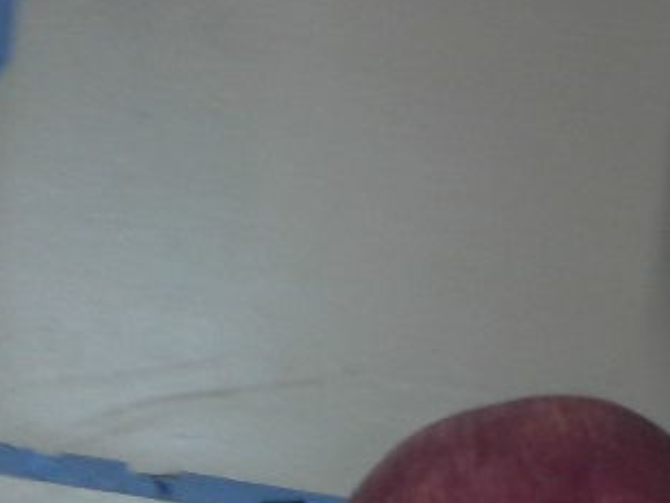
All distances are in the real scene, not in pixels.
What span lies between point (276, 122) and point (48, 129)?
66mm

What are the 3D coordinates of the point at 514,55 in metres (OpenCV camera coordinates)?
(0.050, -0.055, 0.275)

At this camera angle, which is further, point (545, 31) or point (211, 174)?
point (211, 174)

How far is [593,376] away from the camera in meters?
0.288

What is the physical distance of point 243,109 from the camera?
0.291 m

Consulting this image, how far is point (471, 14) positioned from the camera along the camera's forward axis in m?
0.275

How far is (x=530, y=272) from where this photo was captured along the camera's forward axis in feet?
0.936

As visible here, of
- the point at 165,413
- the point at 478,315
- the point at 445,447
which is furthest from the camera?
the point at 165,413

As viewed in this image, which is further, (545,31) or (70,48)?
(70,48)

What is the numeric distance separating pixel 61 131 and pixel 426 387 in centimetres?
12.8

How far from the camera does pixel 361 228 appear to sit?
29.2 centimetres

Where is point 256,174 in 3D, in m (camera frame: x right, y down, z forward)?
(-0.022, -0.022, 0.294)

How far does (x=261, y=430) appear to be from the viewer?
308 millimetres

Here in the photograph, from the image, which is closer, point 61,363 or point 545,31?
point 545,31

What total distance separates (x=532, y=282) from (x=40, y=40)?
157 mm

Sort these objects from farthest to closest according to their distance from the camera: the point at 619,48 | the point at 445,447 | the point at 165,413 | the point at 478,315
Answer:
the point at 165,413, the point at 478,315, the point at 619,48, the point at 445,447

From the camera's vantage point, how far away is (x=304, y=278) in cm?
29.7

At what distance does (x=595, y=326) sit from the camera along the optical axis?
0.285 meters

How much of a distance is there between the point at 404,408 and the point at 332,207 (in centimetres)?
6.3

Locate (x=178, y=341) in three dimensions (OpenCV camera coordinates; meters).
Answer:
(-0.045, 0.026, 0.307)

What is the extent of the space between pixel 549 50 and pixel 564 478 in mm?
167

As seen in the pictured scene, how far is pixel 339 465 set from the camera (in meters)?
0.306

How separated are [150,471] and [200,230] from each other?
7.5cm
